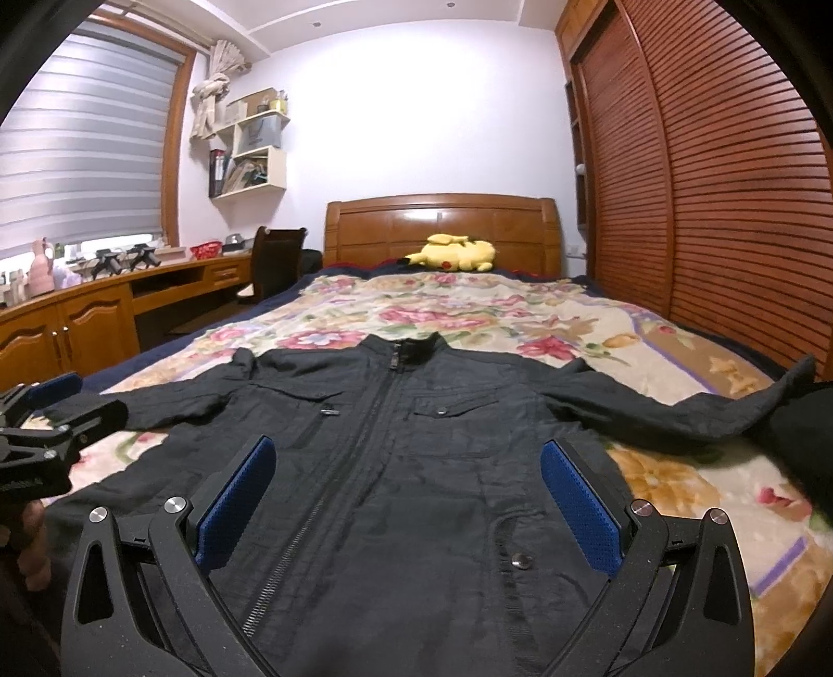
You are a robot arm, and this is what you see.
how big is the yellow plush toy at x=449, y=252 lengthwise
Answer:
1.3 ft.
Tell me the distance between the floral bedspread at x=551, y=323 and the black zip-up jacket at x=371, y=563.
Answer:
2.6 ft.
Tell me how far it is between the yellow plush toy at x=449, y=252 and the wooden headboard at x=371, y=231.
Answer:
1.8 ft.
